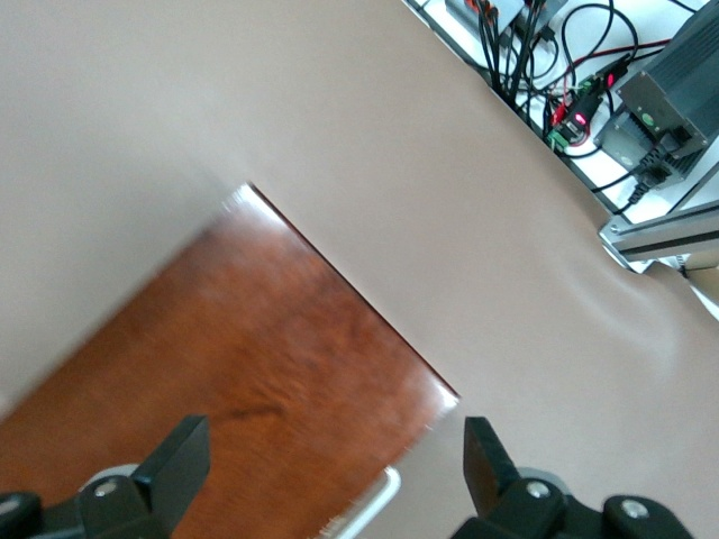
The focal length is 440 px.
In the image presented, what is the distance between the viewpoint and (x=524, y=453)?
57.8 cm

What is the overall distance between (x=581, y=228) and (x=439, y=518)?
1.435 feet

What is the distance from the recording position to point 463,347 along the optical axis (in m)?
0.59

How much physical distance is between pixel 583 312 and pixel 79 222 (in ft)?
2.28

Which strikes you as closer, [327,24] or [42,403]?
[42,403]

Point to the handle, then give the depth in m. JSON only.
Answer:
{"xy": [375, 504], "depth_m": 0.421}

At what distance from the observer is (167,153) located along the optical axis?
589 millimetres

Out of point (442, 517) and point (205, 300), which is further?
point (442, 517)

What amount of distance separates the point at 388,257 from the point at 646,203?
377 mm

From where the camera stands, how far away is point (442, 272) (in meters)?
0.59

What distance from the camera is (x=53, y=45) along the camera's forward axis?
0.59m

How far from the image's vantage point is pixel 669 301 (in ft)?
1.99

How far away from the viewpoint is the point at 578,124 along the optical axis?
61.1cm

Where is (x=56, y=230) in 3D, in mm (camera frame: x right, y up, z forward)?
(-407, 58, 573)

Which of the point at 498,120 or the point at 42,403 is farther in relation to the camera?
the point at 498,120

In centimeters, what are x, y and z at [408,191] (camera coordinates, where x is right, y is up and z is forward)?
(6.2, 11.4, 60.0)

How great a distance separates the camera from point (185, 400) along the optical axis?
35.9 centimetres

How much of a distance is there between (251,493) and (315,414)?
0.268 feet
